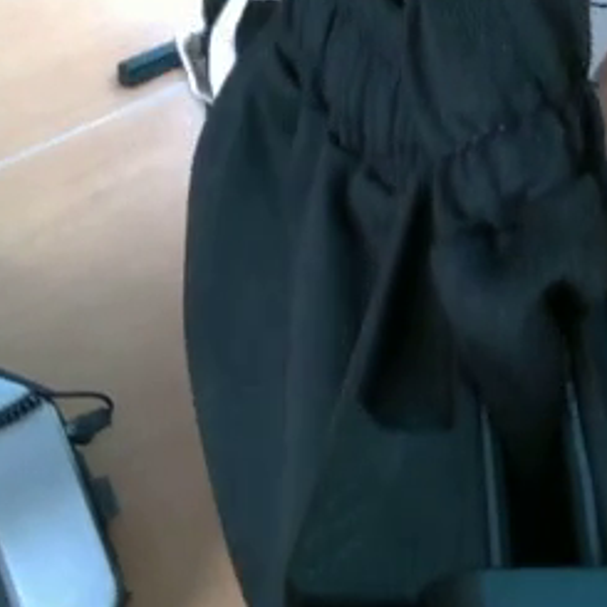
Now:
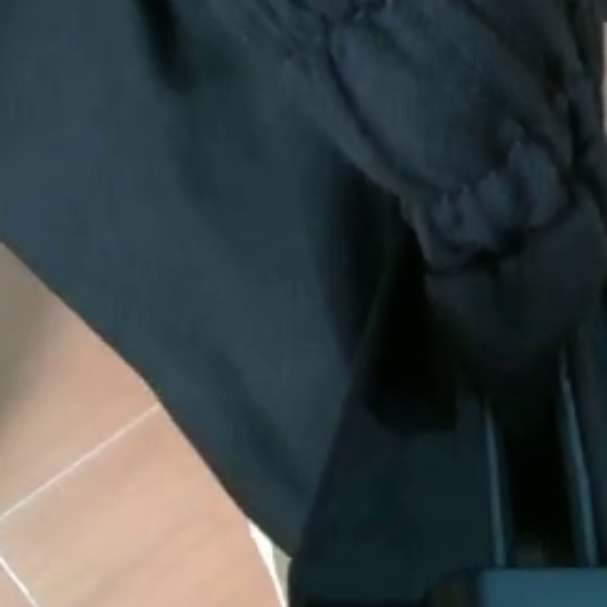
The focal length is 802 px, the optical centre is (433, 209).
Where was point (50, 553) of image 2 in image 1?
out of view
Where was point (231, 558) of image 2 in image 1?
out of view
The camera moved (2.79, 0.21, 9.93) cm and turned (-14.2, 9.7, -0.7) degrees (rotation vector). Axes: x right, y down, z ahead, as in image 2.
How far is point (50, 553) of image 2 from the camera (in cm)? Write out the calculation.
Match in image 1: out of view, so can't triangulate
Depth ~ 106.2 cm
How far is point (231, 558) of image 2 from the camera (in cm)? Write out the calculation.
Match in image 1: out of view, so can't triangulate
Depth ~ 115.8 cm
